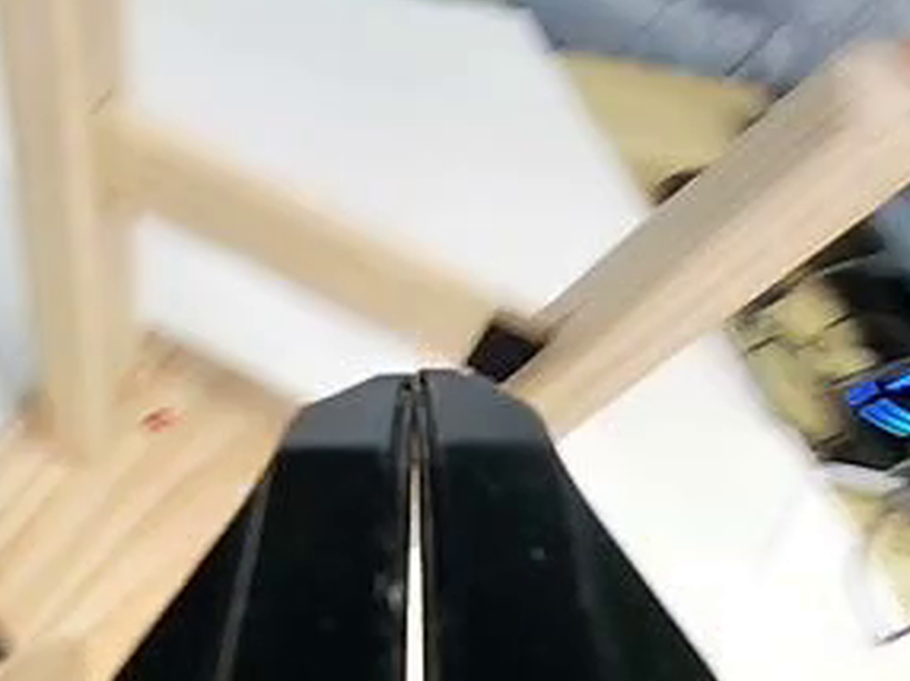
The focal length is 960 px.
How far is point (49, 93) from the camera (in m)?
0.222
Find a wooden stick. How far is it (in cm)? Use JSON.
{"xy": [851, 138], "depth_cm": 17.9}
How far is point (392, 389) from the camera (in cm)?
9.1
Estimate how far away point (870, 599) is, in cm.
45.1
